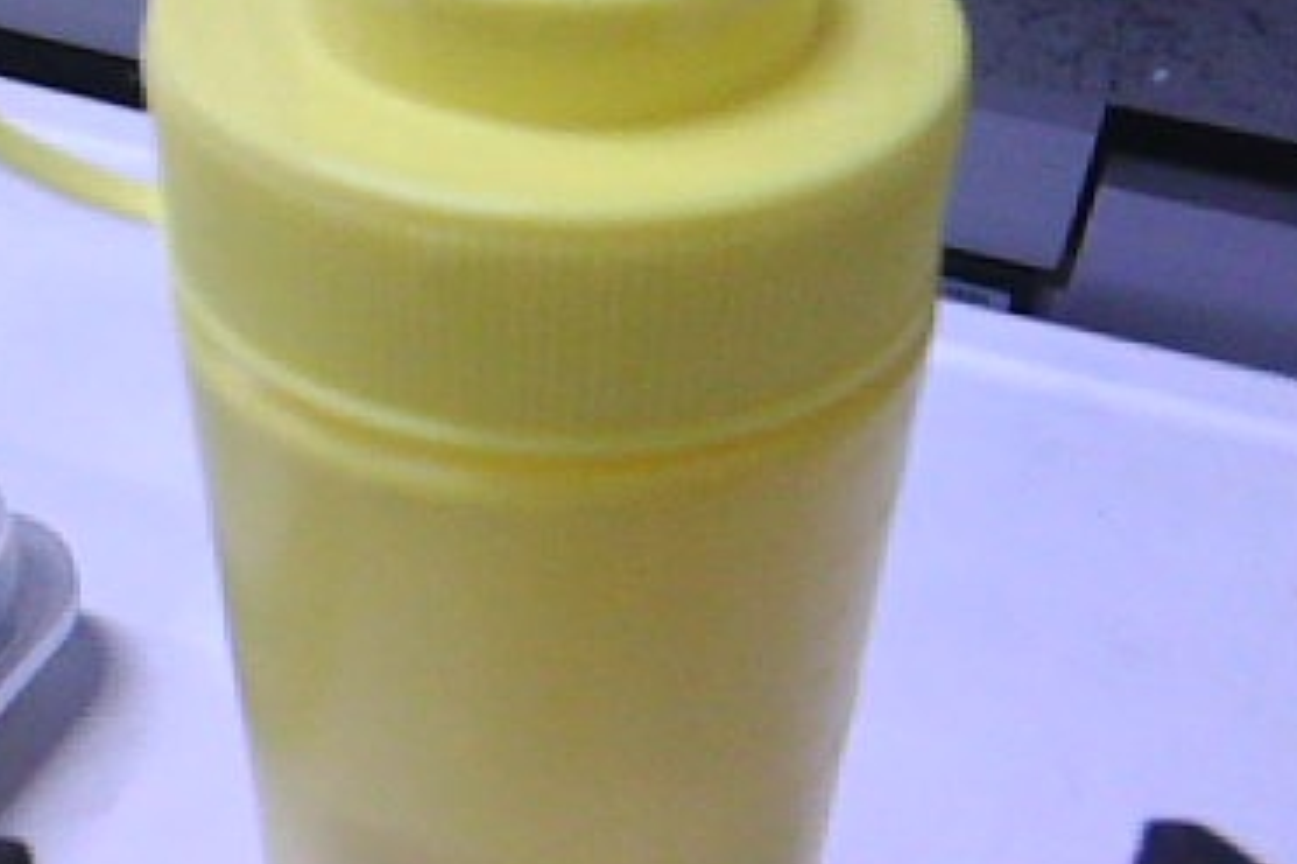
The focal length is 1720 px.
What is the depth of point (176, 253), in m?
0.127
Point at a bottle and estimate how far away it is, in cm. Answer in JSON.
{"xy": [561, 117], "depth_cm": 11.3}
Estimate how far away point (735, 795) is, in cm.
15.8
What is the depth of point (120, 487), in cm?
32.5
